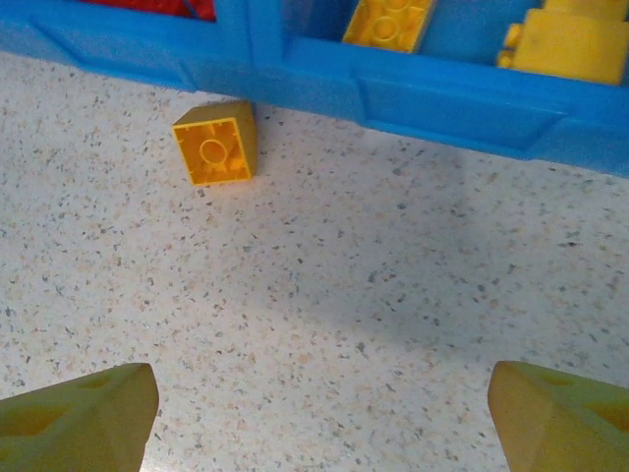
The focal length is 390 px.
With respect to the yellow brick located at column 394, row 25, the yellow lego located at column 214, row 135 is positioned to the left in the frame.
Vertical direction of the yellow lego located at column 214, row 135 from the yellow brick located at column 394, row 25 in the frame: down
